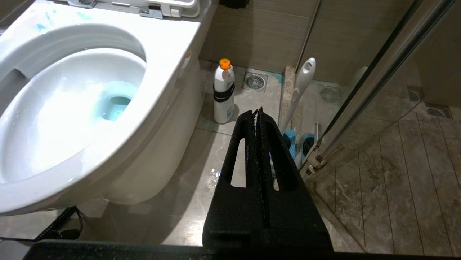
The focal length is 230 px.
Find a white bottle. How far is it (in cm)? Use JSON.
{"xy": [223, 92], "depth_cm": 73.0}
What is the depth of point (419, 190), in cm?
75.8
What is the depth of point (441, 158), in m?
0.830
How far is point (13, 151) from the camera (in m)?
0.440
